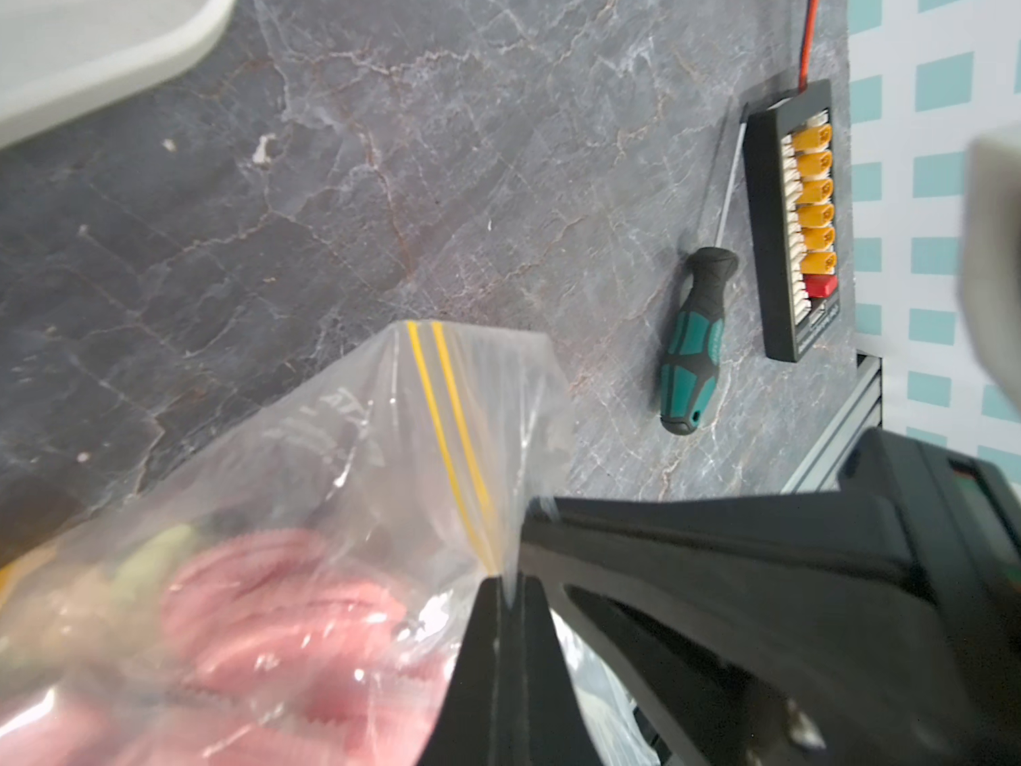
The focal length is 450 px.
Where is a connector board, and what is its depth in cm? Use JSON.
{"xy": [790, 133], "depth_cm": 24.7}
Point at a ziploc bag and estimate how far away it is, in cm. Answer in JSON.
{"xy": [240, 623], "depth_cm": 11.9}
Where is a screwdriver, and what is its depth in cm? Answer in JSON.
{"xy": [690, 364], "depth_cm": 21.4}
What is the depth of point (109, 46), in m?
0.096
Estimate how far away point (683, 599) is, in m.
0.085
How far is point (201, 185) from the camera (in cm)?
11.1
